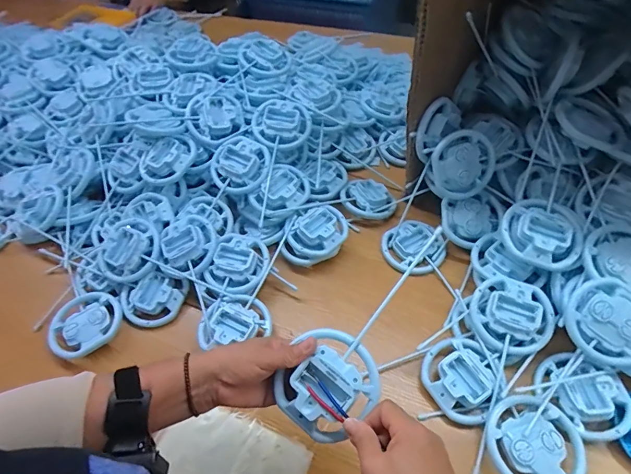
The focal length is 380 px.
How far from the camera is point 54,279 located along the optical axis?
699 mm

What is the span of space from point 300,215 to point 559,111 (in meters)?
0.413

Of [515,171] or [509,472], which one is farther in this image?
[515,171]

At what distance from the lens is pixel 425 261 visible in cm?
62.1

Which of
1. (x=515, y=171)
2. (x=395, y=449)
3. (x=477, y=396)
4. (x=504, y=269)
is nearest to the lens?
(x=395, y=449)

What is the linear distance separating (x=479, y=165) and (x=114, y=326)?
0.615 metres

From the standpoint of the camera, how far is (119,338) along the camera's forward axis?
0.586 m

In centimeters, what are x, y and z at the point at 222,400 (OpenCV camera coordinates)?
(-9.1, 16.1, 37.3)

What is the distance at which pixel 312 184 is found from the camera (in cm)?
67.3

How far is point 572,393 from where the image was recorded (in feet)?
1.500

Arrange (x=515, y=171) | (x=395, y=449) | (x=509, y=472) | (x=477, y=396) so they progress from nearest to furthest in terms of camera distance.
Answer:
(x=395, y=449)
(x=509, y=472)
(x=477, y=396)
(x=515, y=171)

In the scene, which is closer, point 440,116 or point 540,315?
point 540,315

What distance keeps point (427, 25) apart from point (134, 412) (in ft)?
1.714

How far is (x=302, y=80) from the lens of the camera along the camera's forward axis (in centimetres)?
75.1

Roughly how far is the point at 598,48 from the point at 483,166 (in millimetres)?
238

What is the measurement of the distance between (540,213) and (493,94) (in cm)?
25.2

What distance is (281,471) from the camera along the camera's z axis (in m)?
0.460

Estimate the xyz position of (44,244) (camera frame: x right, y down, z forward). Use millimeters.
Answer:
(-519, 13, 728)

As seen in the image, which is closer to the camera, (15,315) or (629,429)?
(629,429)

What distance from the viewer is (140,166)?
2.256 feet

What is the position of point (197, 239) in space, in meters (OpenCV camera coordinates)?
(-0.186, 0.004, 0.600)

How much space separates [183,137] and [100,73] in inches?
12.52

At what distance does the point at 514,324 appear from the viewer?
0.489 m
